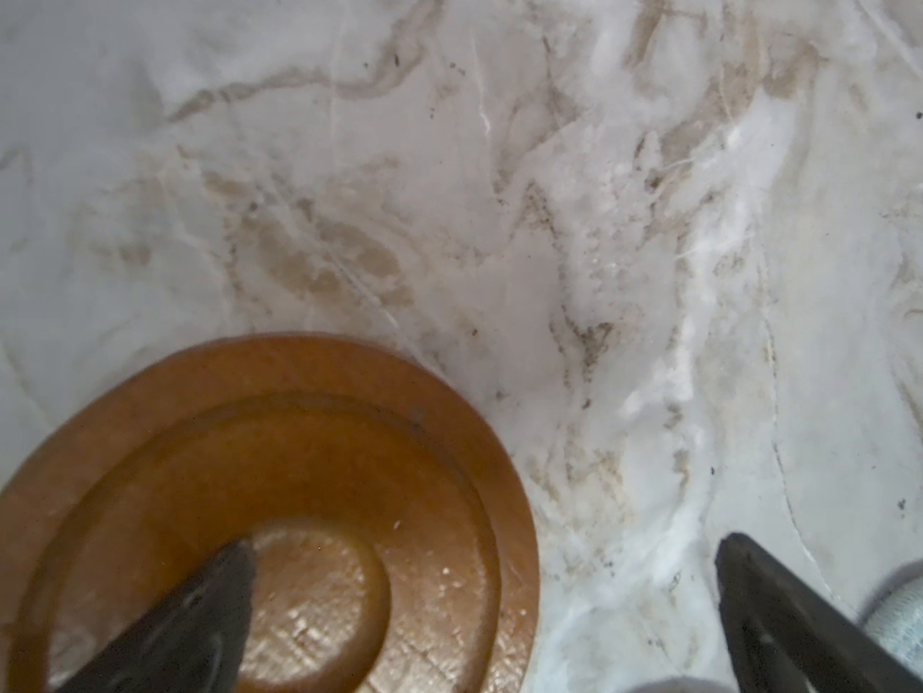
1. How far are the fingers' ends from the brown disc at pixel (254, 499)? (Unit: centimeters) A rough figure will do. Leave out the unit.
5
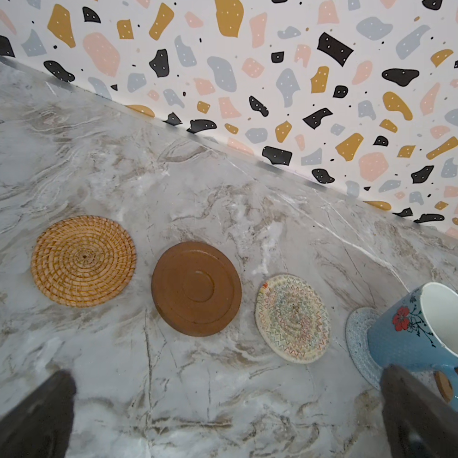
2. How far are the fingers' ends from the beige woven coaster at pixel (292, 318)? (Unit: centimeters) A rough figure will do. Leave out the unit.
32
